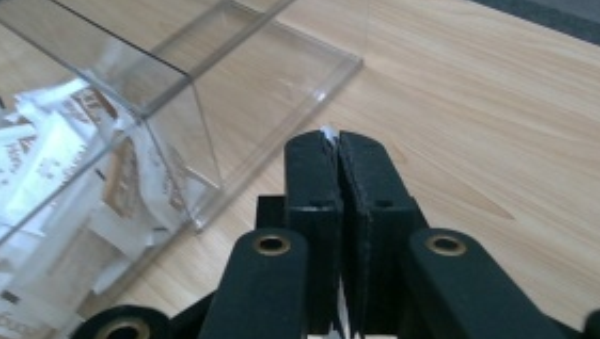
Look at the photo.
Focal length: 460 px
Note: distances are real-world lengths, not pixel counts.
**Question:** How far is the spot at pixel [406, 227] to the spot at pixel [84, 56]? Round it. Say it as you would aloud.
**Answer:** Twenty-five centimetres

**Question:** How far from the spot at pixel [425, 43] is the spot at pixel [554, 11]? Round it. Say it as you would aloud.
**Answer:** One hundred fifteen centimetres

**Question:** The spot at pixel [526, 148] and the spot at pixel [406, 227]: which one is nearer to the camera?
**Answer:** The spot at pixel [406, 227]

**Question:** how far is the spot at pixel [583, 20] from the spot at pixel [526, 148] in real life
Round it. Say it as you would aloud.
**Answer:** One hundred twenty-one centimetres

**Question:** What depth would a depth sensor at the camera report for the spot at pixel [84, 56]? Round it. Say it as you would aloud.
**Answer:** Twenty-seven centimetres

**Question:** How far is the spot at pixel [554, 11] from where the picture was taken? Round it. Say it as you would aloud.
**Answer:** One hundred twenty-nine centimetres

